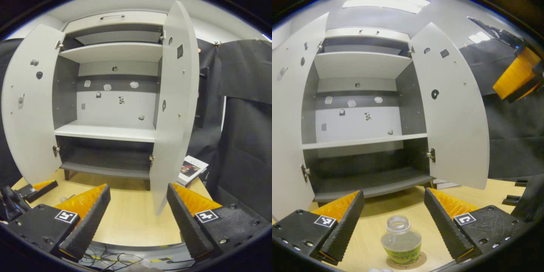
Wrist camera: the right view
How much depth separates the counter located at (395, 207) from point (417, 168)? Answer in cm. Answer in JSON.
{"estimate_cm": 12.8}
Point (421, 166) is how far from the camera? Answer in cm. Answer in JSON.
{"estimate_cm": 52.2}
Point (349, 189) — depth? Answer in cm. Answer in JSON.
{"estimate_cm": 36.2}
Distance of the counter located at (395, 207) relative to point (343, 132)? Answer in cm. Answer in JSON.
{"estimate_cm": 47.5}
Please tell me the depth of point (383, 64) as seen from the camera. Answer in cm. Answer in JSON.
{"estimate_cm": 50.5}
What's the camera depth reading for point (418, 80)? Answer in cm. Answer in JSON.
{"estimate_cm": 48.1}
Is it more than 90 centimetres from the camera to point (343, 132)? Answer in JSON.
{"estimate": false}
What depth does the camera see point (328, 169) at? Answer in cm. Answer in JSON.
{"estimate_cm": 47.7}
